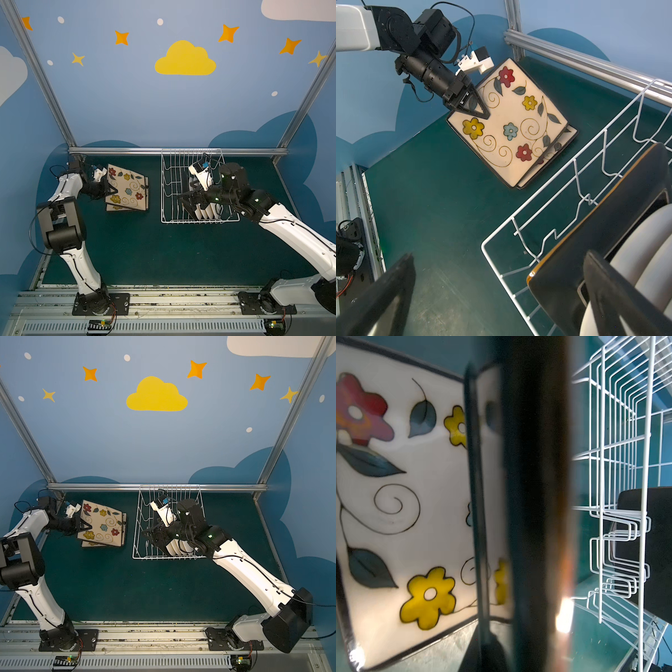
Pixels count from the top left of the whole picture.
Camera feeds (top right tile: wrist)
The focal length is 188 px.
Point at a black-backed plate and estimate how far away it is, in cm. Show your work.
Position in the image: (602, 227)
Opposite edges: (547, 314), (662, 145)
Span in the image = sqrt((662 - 547)**2 + (314 - 145)**2) = 204 px
True span ~ 20.0 cm
Depth = focal length * true span / span in the image = 188 * 20.0 / 204 = 18.4 cm
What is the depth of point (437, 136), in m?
0.618
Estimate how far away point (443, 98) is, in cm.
38.0
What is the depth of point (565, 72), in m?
0.621
